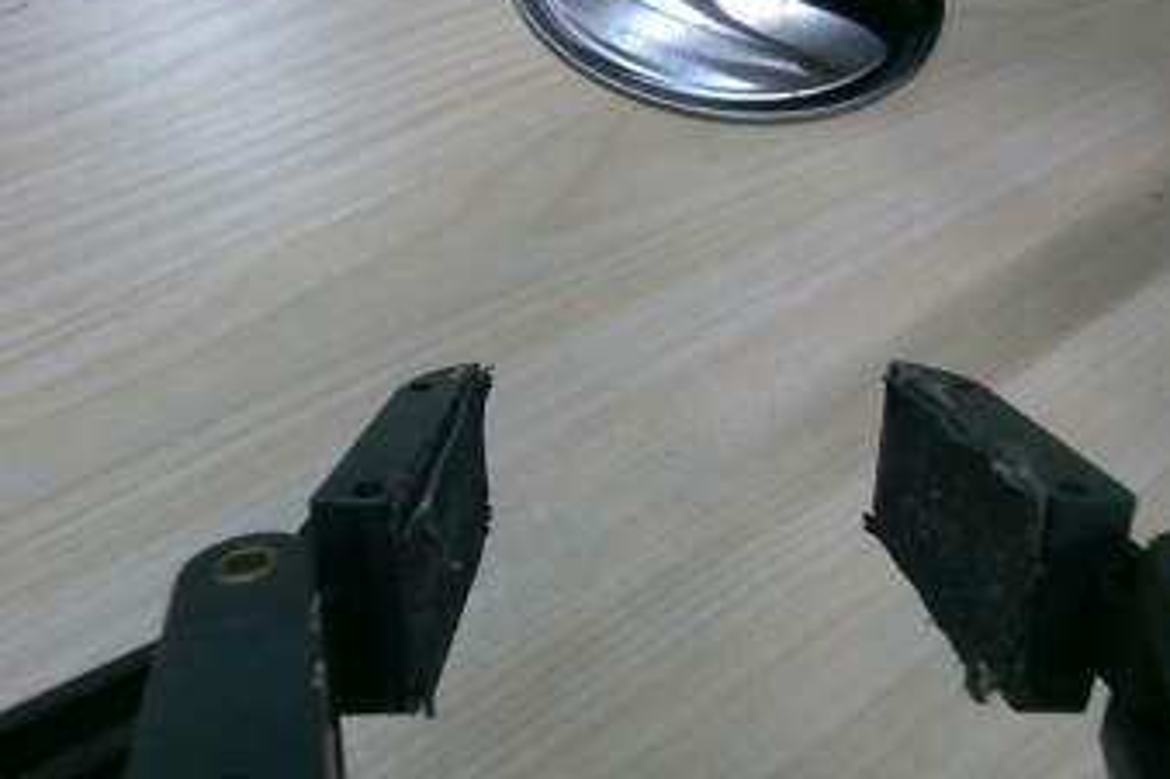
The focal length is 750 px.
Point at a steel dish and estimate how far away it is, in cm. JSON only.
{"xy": [728, 29], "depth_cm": 24.5}
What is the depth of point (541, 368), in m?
0.18
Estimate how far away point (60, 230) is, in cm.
18.9
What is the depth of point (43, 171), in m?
0.20
